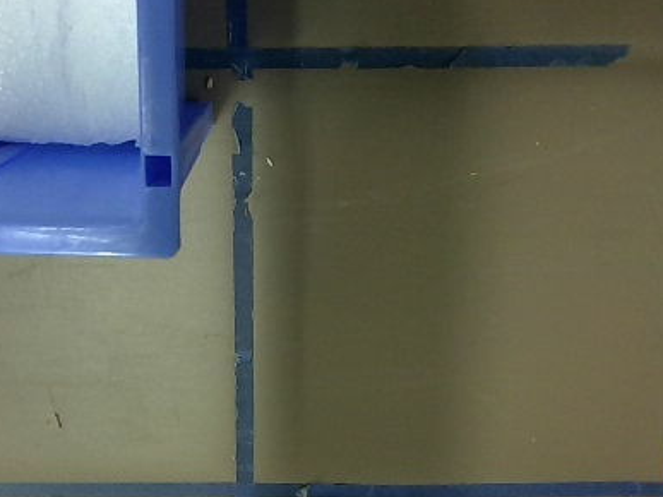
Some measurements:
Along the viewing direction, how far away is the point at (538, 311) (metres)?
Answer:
0.421 m
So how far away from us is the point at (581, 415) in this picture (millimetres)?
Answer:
442 mm
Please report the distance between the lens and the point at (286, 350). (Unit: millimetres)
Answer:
421 mm
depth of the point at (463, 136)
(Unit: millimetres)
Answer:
389 mm
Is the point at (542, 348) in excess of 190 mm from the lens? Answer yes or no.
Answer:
yes
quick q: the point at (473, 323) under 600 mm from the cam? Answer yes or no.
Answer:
yes
